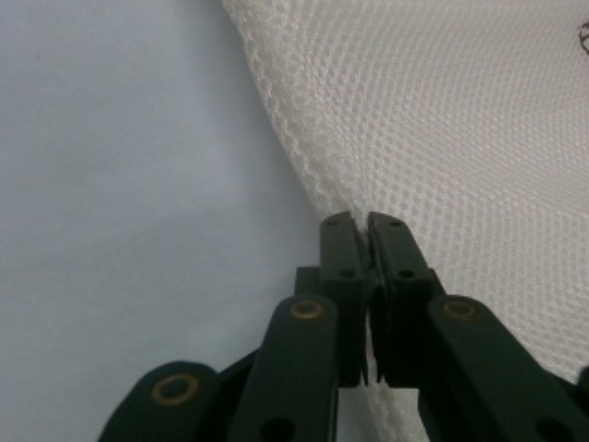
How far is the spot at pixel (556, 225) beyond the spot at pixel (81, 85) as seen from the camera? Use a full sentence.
Measured from the camera, the spot at pixel (556, 225) sits behind the spot at pixel (81, 85) by 3.1 cm.
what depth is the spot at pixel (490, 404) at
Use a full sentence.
The spot at pixel (490, 404) is at a depth of 4.9 cm.
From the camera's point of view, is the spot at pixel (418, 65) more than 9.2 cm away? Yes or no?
yes
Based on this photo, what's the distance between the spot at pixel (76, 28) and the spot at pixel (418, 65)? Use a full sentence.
From the spot at pixel (76, 28) to the spot at pixel (418, 65) it is 11.7 cm.
